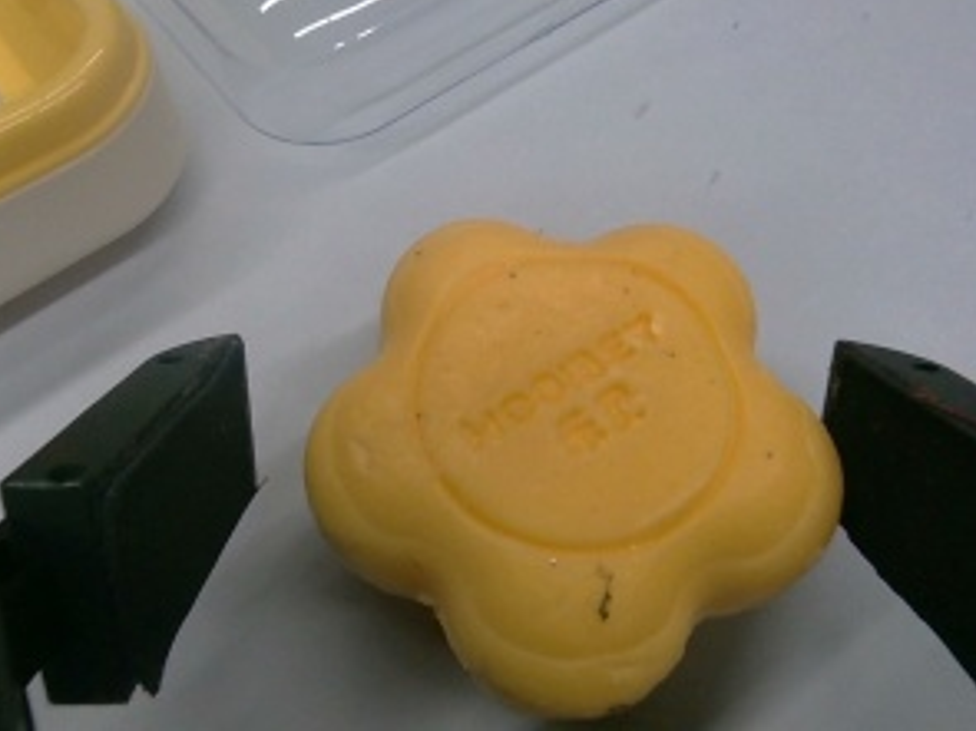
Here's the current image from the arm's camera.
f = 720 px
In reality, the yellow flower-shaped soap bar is 2.3 inches wide.
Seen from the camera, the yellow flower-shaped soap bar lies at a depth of 3.1 inches.
